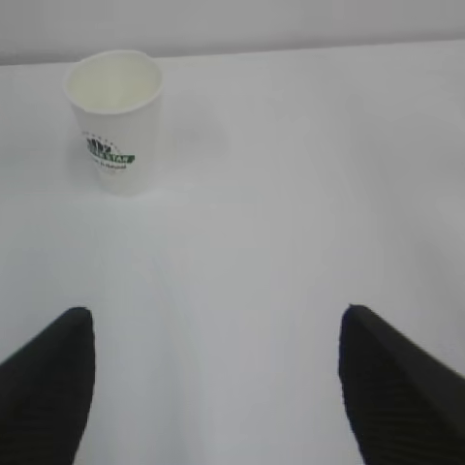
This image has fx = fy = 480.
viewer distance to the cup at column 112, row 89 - 46.0 centimeters.
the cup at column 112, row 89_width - 7.0 centimeters.
